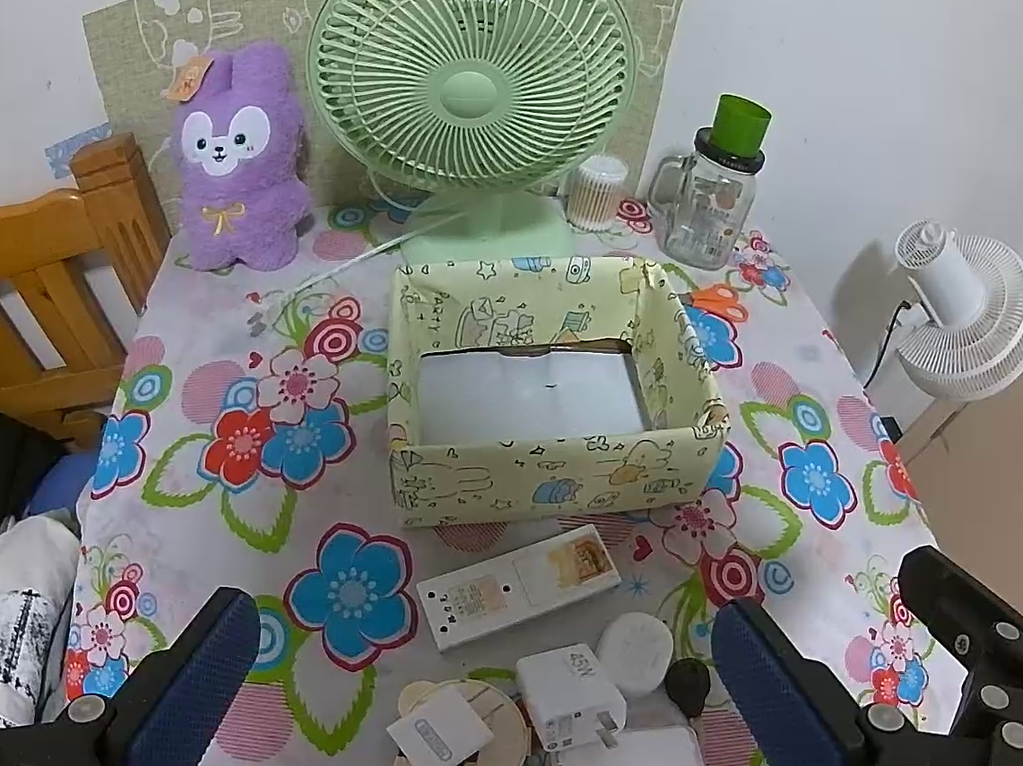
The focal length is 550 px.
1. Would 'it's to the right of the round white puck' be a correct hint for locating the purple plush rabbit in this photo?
No.
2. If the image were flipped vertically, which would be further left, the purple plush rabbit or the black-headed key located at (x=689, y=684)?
The purple plush rabbit.
